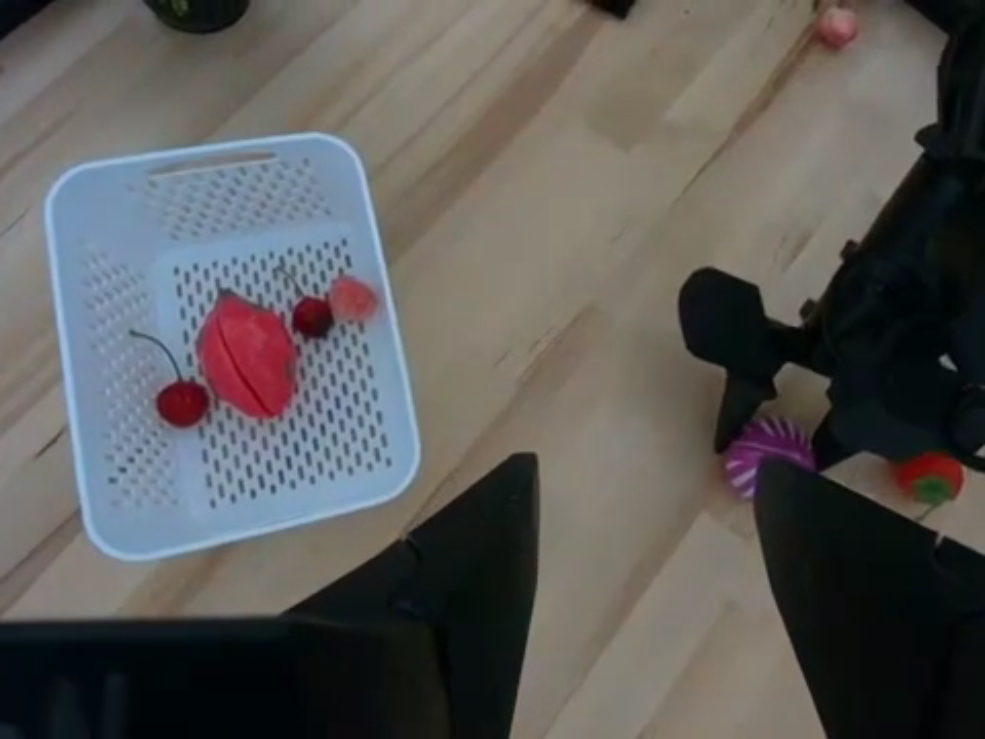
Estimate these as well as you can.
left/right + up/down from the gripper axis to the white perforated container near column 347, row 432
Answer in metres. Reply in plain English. To line the gripper up with the white perforated container near column 347, row 432 in its own frame, it should move 0.153 m left and 0.109 m down.
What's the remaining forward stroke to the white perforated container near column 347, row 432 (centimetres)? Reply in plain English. The axial distance from the jaws to the white perforated container near column 347, row 432 is 26.0 cm.
